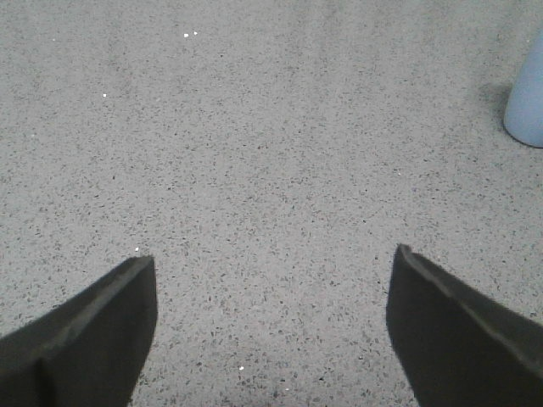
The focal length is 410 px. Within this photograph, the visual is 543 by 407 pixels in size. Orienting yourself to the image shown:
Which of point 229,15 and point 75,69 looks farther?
point 229,15

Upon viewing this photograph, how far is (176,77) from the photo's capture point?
44.1 cm

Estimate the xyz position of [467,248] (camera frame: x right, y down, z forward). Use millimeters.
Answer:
(148, 49, 318)

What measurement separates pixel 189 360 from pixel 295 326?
0.230ft

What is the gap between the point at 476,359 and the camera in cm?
7.6

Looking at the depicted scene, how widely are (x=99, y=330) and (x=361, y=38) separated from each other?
1.608ft

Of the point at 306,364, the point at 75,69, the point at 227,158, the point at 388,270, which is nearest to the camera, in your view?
the point at 306,364

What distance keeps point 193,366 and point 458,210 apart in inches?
9.26

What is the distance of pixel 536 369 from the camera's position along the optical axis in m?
0.063

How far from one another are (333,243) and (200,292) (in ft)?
0.343

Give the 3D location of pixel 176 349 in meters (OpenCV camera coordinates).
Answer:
(-0.060, 0.104, 0.263)

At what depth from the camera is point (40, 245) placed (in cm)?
30.7

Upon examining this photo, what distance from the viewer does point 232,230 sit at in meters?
0.321

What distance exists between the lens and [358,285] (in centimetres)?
29.5

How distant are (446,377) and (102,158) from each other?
0.340 metres

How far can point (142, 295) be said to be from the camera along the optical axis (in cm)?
10.3

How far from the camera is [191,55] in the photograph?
46.8cm

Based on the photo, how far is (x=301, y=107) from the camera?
418mm

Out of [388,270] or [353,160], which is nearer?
[388,270]

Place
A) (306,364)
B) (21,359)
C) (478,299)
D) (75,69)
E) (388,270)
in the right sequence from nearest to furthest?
1. (21,359)
2. (478,299)
3. (306,364)
4. (388,270)
5. (75,69)

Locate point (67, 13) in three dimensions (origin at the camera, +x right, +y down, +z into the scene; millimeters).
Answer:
(-252, -211, 515)

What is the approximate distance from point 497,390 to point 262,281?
0.758 feet
